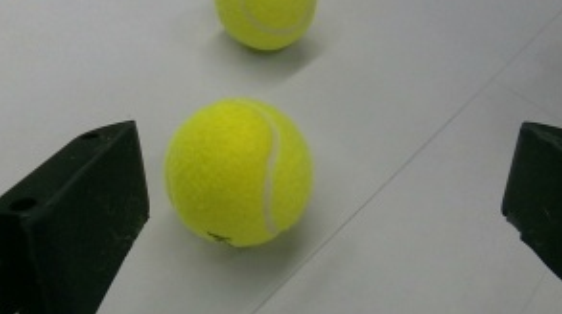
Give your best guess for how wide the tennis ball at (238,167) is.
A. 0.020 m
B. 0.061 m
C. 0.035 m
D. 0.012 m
B. 0.061 m
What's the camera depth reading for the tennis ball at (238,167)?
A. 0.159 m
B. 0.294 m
A. 0.159 m
